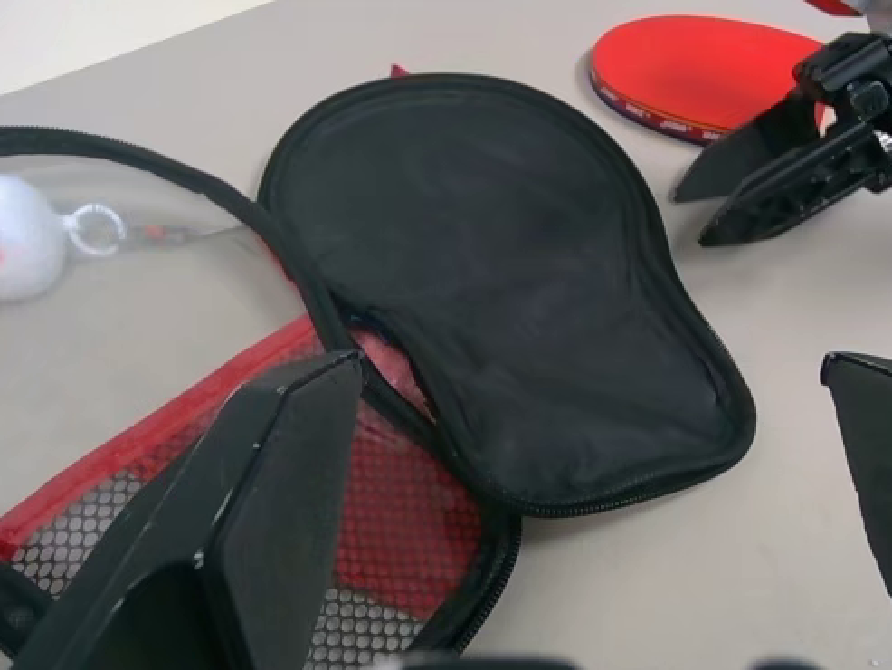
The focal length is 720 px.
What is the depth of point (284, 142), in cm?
34.7
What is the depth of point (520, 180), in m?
0.34
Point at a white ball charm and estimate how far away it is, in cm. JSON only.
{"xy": [15, 239], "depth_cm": 25.4}
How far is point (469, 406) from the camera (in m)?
0.24
